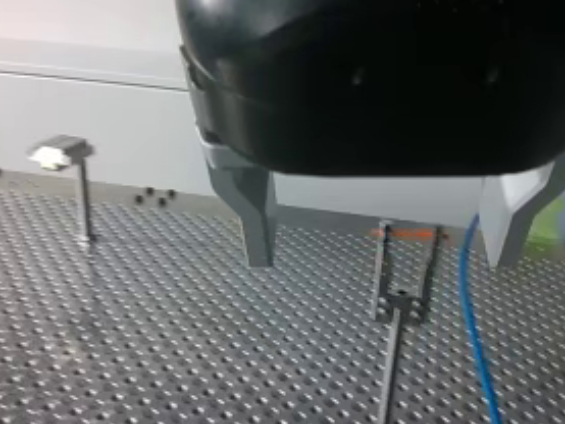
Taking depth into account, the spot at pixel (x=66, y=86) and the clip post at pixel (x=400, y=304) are 110.3 centimeters apart.
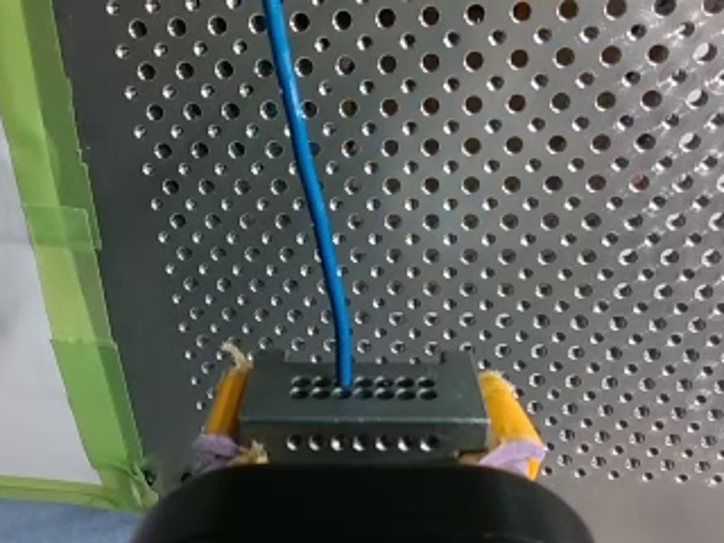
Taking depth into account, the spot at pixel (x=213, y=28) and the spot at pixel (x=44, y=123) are 10.8 centimeters apart.
